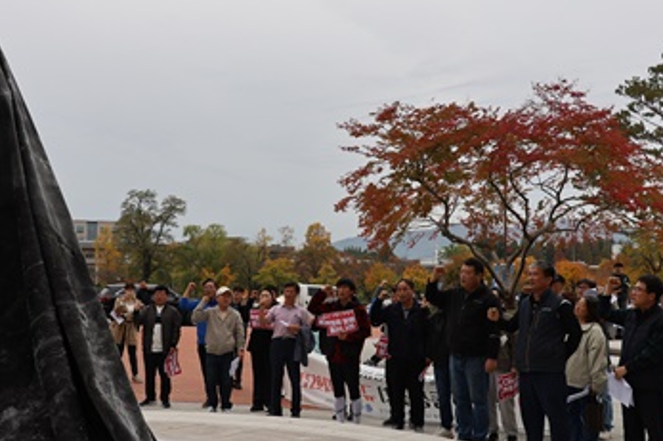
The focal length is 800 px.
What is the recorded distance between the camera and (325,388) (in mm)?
12937

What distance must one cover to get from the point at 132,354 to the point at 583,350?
822 cm

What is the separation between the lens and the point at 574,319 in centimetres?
762

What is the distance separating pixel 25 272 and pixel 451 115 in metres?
10.9

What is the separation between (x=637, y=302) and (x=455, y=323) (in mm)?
1989

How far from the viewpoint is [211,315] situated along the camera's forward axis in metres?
10.9

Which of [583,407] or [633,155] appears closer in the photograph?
[583,407]

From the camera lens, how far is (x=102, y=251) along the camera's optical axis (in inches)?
2976

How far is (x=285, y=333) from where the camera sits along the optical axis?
405 inches

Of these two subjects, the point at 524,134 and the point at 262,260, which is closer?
the point at 524,134

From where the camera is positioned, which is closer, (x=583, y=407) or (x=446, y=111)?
(x=583, y=407)

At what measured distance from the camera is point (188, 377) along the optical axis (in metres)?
16.8

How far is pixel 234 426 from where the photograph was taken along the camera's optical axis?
8.26 metres

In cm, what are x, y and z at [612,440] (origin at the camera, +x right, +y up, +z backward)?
(349, -273, -991)

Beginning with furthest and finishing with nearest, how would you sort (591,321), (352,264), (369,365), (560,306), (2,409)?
(352,264), (369,365), (591,321), (560,306), (2,409)

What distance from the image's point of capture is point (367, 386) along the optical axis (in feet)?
38.2

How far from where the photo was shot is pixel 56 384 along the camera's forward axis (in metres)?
3.81

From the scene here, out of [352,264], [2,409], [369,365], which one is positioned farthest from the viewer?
[352,264]

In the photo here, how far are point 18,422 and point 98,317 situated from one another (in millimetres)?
740

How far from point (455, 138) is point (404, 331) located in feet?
15.3

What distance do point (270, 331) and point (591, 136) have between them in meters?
6.19

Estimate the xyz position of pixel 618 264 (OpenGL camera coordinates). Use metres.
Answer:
(4.20, -0.65, -11.77)

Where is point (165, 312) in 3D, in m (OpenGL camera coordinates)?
(-2.51, -1.38, -11.92)
